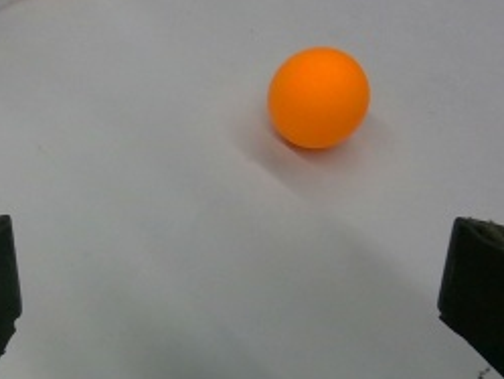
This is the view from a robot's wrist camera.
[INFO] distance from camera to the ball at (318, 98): 6 inches
